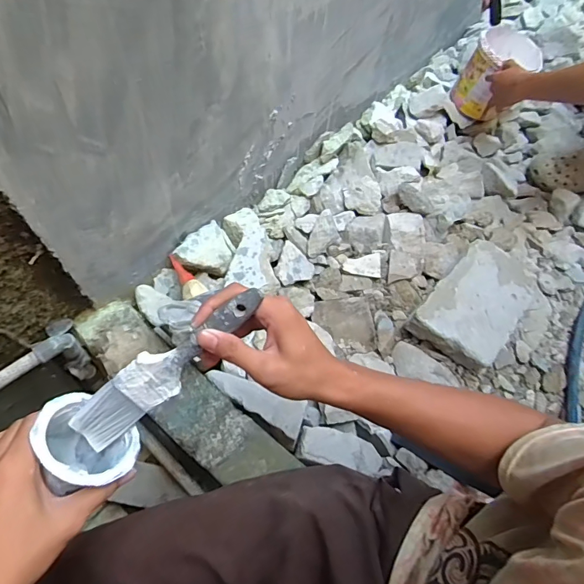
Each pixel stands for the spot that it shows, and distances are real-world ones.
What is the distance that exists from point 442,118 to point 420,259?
50.8cm

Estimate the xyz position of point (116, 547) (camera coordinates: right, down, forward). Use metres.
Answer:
(-0.207, 0.303, 0.496)

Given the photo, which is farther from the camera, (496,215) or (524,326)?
(496,215)

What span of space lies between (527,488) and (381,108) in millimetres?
1005

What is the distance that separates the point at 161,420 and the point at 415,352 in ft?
1.538

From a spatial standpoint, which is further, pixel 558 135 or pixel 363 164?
pixel 558 135

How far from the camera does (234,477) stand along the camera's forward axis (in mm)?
661

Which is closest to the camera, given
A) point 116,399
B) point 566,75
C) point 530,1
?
point 116,399

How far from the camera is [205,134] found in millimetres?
683

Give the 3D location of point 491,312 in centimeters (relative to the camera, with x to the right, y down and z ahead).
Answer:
(37.7, 3.9, 79.1)

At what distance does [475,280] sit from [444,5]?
31.43 inches

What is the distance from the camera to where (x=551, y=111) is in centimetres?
120.0

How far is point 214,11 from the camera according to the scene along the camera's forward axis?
553mm

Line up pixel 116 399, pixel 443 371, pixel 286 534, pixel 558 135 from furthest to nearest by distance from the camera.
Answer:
pixel 558 135 → pixel 443 371 → pixel 286 534 → pixel 116 399

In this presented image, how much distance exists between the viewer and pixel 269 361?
36.7 cm

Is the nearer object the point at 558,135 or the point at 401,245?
the point at 401,245

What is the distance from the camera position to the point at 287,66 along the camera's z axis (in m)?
0.746

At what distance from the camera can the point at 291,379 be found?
37.3 centimetres

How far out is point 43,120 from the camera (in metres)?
0.466

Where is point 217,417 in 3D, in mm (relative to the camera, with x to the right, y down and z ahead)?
(-124, 209, 699)

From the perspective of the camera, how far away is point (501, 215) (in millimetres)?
1019

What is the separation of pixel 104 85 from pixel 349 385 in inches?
17.50

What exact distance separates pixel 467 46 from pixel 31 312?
1.393 metres
